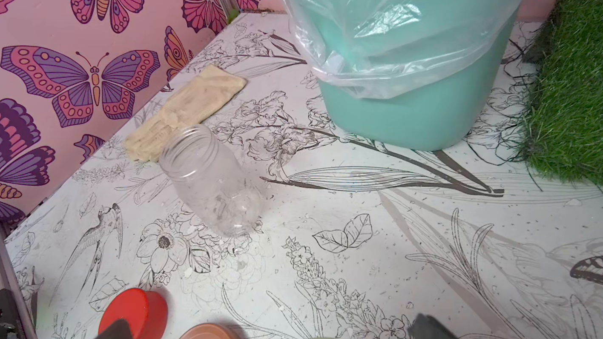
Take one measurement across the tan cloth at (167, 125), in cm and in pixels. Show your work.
Physical size ~ 24.7 cm
Opposite edges: (130, 158), (229, 73)
Apparent size = sqrt((229 - 130)**2 + (158 - 73)**2) = 130 px
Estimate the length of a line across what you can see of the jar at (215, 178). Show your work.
Physical size ~ 6.8 cm
Opposite edges: (187, 205), (236, 159)
Apparent size = sqrt((236 - 187)**2 + (205 - 159)**2) = 67 px
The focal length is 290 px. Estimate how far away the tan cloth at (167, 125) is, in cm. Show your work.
Depth = focal length * physical size / apparent size = 290 * 24.7 / 130 = 55.1 cm
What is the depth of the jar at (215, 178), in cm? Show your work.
Depth = focal length * physical size / apparent size = 290 * 6.8 / 67 = 29.4 cm
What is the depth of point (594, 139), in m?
0.26
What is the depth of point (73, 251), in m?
0.45
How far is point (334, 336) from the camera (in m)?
0.27
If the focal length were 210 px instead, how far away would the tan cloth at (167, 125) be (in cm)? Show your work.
Depth = focal length * physical size / apparent size = 210 * 24.7 / 130 = 39.9 cm
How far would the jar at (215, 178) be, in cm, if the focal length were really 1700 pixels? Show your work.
Depth = focal length * physical size / apparent size = 1700 * 6.8 / 67 = 172.5 cm
